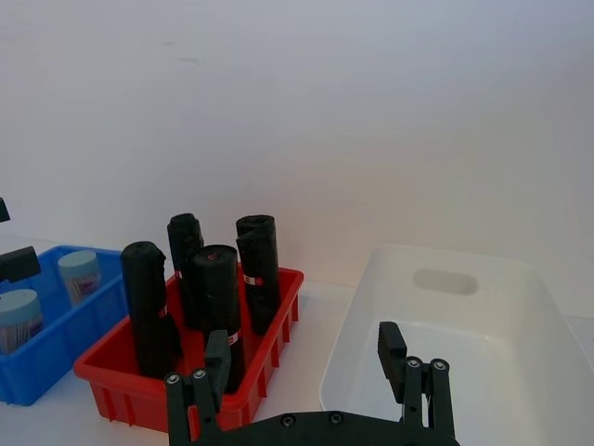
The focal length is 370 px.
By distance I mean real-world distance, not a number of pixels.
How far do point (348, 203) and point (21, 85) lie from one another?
0.61 metres

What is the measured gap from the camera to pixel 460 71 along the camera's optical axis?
45.8 cm

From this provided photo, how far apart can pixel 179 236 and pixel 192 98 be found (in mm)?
244

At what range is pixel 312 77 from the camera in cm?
51.0

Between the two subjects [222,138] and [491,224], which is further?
[222,138]

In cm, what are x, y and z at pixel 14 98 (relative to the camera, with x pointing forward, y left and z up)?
(65.5, 50.9, 22.7)

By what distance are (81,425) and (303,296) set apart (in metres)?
0.33

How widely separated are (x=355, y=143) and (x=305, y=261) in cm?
21.5

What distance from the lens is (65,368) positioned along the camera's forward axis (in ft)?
1.41

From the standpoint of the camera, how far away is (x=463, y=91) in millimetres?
465

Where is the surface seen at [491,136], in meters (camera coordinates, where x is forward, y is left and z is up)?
(0.475, -0.256, 0.114)

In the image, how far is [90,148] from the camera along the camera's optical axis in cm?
65.3

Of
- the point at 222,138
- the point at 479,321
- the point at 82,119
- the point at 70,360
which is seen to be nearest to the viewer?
the point at 70,360

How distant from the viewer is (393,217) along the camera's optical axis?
0.55 m

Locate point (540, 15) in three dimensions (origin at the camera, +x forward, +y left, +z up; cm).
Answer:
(41.7, -28.2, 23.9)

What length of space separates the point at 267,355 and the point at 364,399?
11.8 cm

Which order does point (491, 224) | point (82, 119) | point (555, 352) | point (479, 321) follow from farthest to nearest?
point (82, 119) → point (491, 224) → point (479, 321) → point (555, 352)

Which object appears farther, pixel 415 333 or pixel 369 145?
pixel 369 145

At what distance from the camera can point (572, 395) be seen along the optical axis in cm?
30.1

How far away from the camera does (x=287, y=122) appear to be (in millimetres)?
542

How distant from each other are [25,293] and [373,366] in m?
0.43

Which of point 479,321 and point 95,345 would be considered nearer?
point 95,345

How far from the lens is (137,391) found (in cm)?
32.7
